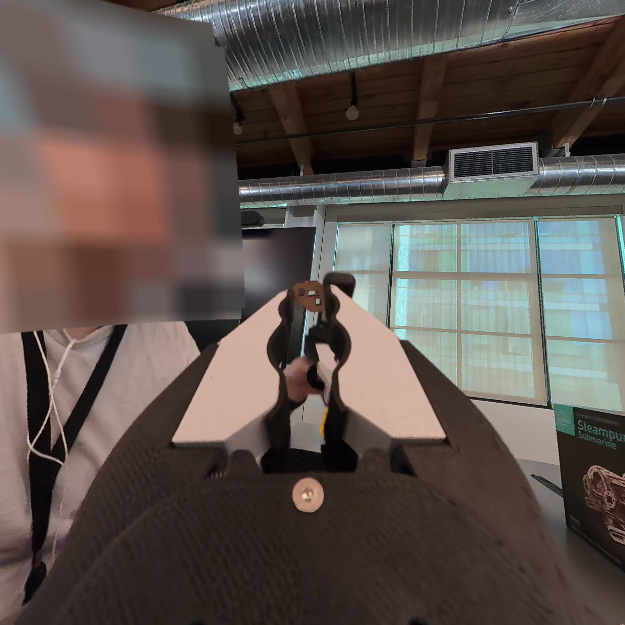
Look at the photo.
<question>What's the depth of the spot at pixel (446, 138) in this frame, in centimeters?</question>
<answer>It's about 282.5 centimeters away.</answer>
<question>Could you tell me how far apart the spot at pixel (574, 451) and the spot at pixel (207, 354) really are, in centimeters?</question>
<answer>The distance is about 52.3 centimeters.</answer>
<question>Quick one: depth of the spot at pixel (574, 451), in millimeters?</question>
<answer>That's 368 millimeters.</answer>
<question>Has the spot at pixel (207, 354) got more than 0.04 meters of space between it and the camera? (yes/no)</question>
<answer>yes</answer>
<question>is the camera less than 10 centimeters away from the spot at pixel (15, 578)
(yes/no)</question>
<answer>no</answer>
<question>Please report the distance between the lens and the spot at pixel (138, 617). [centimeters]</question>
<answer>Maybe 3.7 centimeters.</answer>
